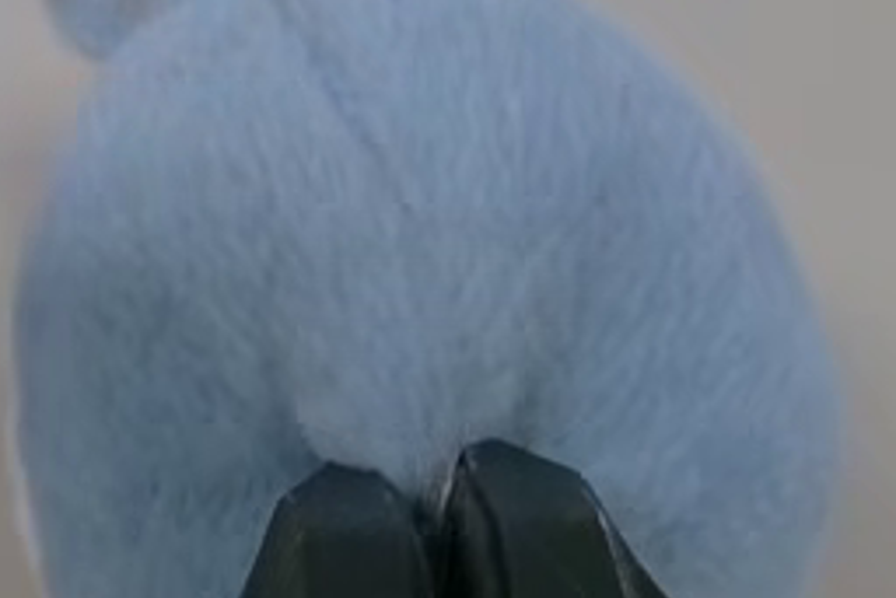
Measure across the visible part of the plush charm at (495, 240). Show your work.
Actual span ≈ 6.2 cm
Edge pixels: (20, 303), (766, 205)
Span in pixels = √((766 − 20)² + (303 − 205)²) = 752 px
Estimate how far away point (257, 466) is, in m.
0.10
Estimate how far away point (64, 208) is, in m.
0.11
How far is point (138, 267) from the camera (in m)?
0.11
